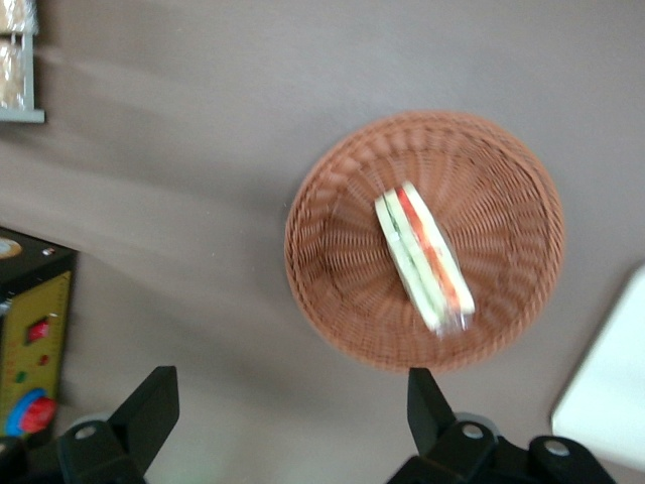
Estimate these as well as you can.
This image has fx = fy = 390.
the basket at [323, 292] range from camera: 18in
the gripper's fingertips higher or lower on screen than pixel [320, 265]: lower
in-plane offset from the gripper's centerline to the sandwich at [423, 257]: right: 4in; up: 0in
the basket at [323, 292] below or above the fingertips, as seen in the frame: above
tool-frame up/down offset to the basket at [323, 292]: down: 2in
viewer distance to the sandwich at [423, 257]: 15in
